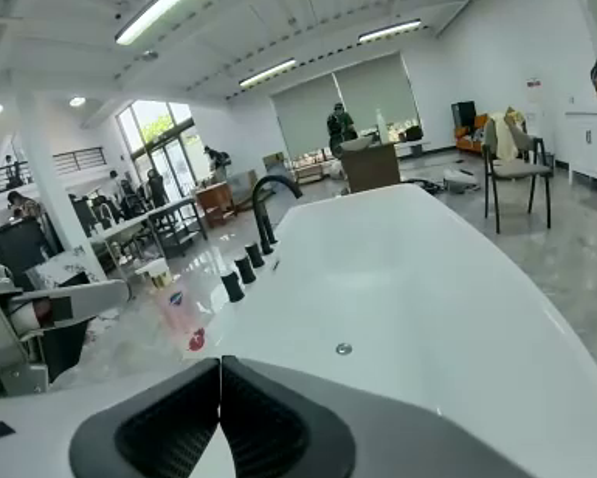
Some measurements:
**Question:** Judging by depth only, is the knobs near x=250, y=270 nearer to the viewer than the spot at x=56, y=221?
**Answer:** Yes.

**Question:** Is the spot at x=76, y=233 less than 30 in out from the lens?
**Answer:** No.

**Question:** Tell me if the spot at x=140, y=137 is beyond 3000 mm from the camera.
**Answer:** Yes.

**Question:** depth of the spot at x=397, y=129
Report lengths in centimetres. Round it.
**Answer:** Roughly 587 cm.

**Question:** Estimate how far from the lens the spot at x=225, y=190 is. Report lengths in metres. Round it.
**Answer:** Roughly 4.34 m.

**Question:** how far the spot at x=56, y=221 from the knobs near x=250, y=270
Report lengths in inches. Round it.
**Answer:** Roughly 92 in.

